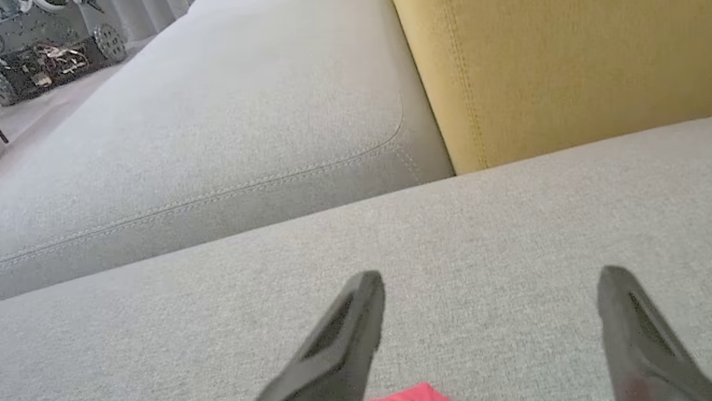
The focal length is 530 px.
The spot at pixel column 469, row 133 is at a depth of 50.9 cm.
The estimated distance from the spot at pixel column 463, row 109 to the spot at pixel column 333, row 76 is 24.9 cm.
Between the spot at pixel column 239, row 169 and the spot at pixel column 667, row 119, the one more in the foreground is the spot at pixel column 667, row 119.
